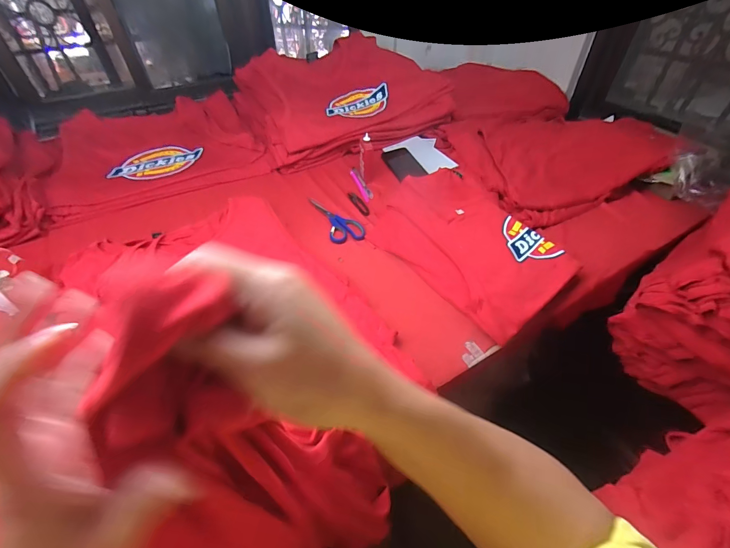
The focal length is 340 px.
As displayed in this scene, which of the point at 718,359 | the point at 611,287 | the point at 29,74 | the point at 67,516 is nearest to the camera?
the point at 67,516

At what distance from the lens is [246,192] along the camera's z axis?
32.07 inches

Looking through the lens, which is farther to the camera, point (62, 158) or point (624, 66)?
point (624, 66)

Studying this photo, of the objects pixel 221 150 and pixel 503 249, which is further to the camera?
pixel 221 150

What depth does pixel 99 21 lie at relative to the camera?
4.060ft

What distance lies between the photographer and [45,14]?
129.5 centimetres

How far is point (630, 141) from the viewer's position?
35.77 inches

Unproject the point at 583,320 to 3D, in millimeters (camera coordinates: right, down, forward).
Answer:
(582, 124, 909)

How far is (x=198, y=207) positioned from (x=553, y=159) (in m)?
0.940

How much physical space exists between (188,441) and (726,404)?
851 millimetres

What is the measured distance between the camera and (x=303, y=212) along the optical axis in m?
0.790

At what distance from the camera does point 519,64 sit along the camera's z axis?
1.301 meters

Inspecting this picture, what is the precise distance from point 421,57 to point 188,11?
90.8cm

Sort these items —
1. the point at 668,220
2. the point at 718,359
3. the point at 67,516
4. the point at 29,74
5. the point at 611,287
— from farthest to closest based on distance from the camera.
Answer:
the point at 29,74 → the point at 668,220 → the point at 611,287 → the point at 718,359 → the point at 67,516

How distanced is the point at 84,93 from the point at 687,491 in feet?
6.557

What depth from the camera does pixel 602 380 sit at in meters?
0.868

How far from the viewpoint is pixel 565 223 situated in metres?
0.811

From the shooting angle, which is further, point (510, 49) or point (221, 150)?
point (510, 49)

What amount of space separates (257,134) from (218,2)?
67.6cm

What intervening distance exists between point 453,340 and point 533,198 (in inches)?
18.14

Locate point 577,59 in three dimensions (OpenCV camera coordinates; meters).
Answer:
(0.703, -0.707, 1.125)

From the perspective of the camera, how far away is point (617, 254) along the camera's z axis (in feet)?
2.389

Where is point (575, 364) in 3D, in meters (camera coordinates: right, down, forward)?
(0.565, 0.243, 0.917)
